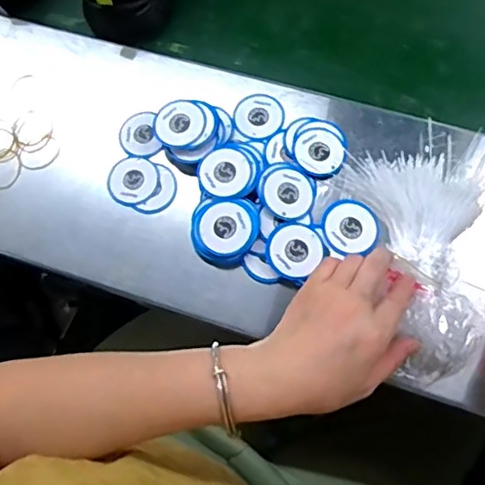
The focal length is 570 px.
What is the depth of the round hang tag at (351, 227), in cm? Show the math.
Endpoints: (320, 227), (381, 227)
Physical size ≈ 5.2 cm
Size in the image = 381 − 320 = 61 px
Depth = focal length × physical size / size in the image = 570 × 5.2 / 61 = 48.6 cm
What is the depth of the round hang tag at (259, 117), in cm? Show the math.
Endpoints: (233, 117), (285, 117)
Physical size ≈ 4.9 cm
Size in the image = 285 − 233 = 52 px
Depth = focal length × physical size / size in the image = 570 × 4.9 / 52 = 53.7 cm
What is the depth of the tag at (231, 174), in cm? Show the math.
Endpoints: (196, 173), (259, 172)
Physical size ≈ 5.6 cm
Size in the image = √((259 − 196)² + (173 − 172)²) = 63 px
Depth = focal length × physical size / size in the image = 570 × 5.6 / 63 = 50.7 cm
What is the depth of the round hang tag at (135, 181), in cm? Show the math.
Endpoints: (106, 181), (158, 181)
Physical size ≈ 4.8 cm
Size in the image = 158 − 106 = 52 px
Depth = focal length × physical size / size in the image = 570 × 4.8 / 52 = 52.6 cm
